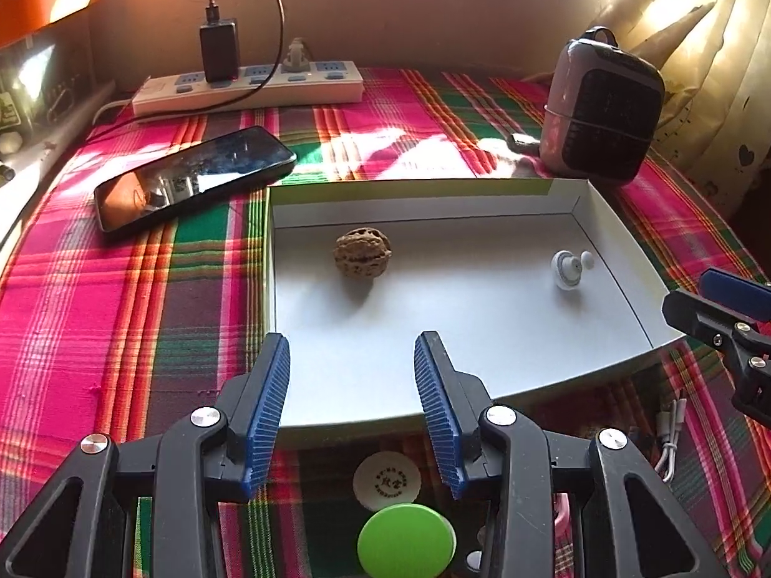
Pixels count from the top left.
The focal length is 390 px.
(1) Which has fewer pixel columns between it and the image's right edge: the walnut seen at (362,252) or the glossy black phone seen at (196,177)?
A: the glossy black phone
B: the walnut
Solution: B: the walnut
(2) Would a depth camera at this viewpoint give the walnut seen at (362,252) a lesser depth reading than the white power strip seen at (331,81)?
A: no
B: yes
Solution: B: yes
(3) Moving the center of a region of interest from the glossy black phone seen at (196,177) over to the walnut seen at (362,252), is the horizontal move to the right or left?
A: right
B: left
Solution: A: right
(4) If the white power strip seen at (331,81) and the walnut seen at (362,252) swapped places, would the white power strip seen at (331,81) look smaller to the camera afterward?
A: no
B: yes
Solution: A: no
